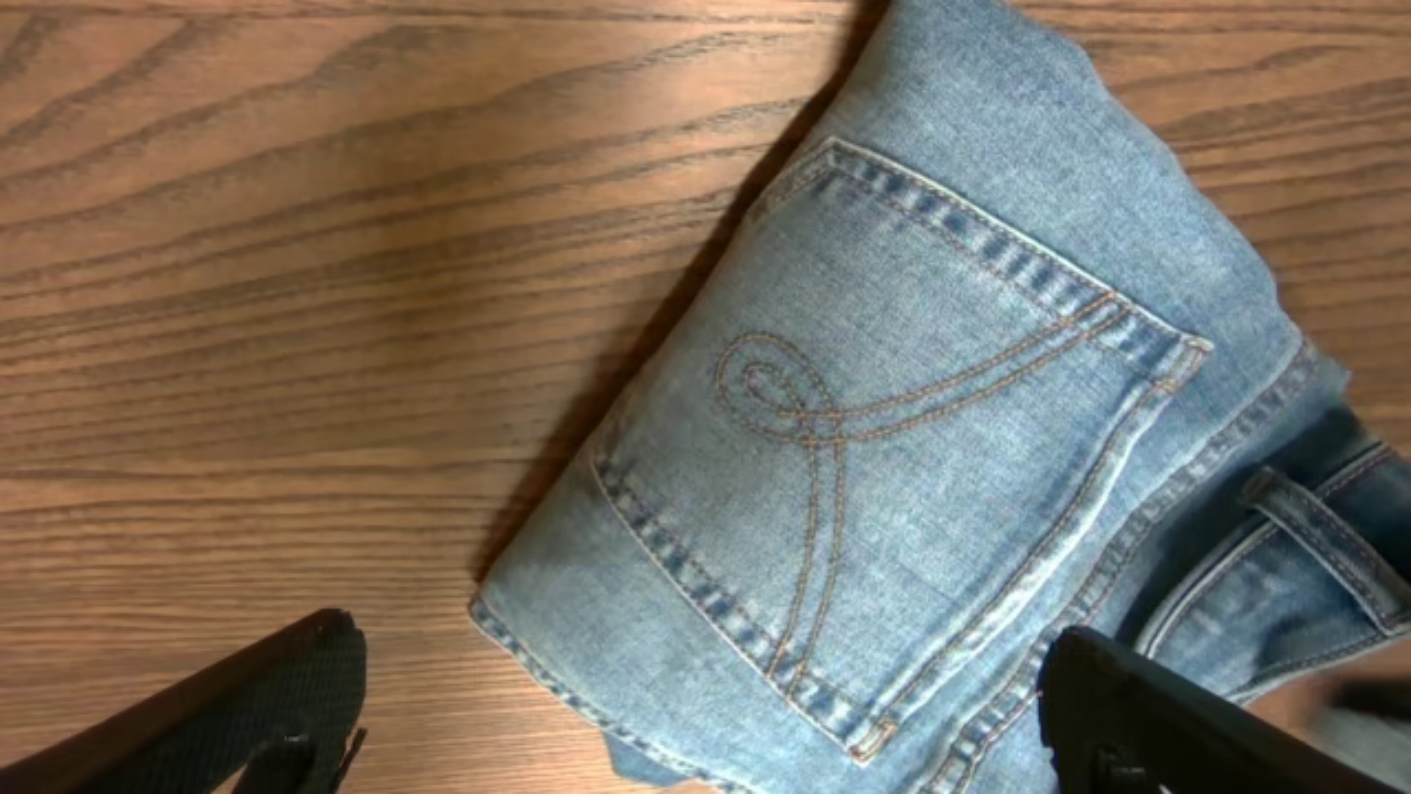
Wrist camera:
[request] Can I get the width of the pocket located at <878, 420>? (in inches) Digits only.
[reply] 4.7
[request] What's the depth to the denim located at <942, 422>? (in inches) Digits only.
[reply] 7.1
[request] Find the distance between the pocket located at <878, 420> and the camera. (in inches) Digits only.
[reply] 7.1
